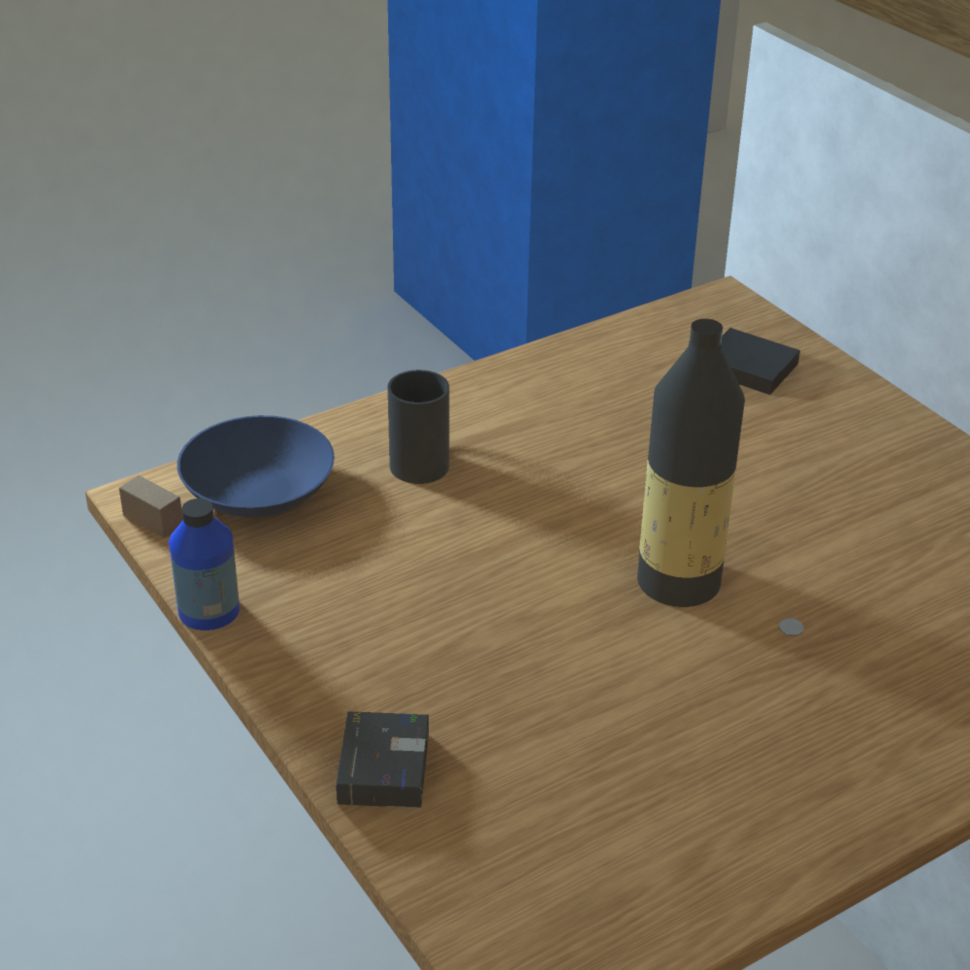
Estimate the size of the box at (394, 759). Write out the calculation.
True span ≈ 7.6 cm
Endpoints: (341, 757), (425, 761)
Apparent span = √((425 - 341)² + (761 - 757)²) = 84 px
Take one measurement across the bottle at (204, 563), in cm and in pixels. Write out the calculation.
True span ≈ 6.1 cm
Endpoints: (171, 568), (234, 560)
Apparent span = √((234 - 171)² + (568 - 560)²) = 64 px
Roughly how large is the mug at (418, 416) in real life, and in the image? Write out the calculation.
True span ≈ 12.8 cm
Endpoints: (418, 370), (418, 483)
Apparent span = 483 - 370 = 113 px
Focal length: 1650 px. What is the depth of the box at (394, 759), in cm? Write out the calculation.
Depth = focal length · true span / apparent span = 1650 · 7.6 / 84 = 149.3 cm
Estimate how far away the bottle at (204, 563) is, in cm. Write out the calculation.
Depth = focal length · true span / apparent span = 1650 · 6.1 / 64 = 157.3 cm
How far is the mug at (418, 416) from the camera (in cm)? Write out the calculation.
Depth = focal length · true span / apparent span = 1650 · 12.8 / 113 = 186.9 cm
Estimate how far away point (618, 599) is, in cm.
170.7
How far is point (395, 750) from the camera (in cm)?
149.5
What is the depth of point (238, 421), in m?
1.881
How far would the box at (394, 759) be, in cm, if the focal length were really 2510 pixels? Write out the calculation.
Depth = focal length · true span / apparent span = 2510 · 7.6 / 84 = 227.1 cm
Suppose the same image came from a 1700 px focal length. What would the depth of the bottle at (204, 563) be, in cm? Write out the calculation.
Depth = focal length · true span / apparent span = 1700 · 6.1 / 64 = 162.0 cm
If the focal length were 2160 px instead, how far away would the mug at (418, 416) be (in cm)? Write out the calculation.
Depth = focal length · true span / apparent span = 2160 · 12.8 / 113 = 244.7 cm
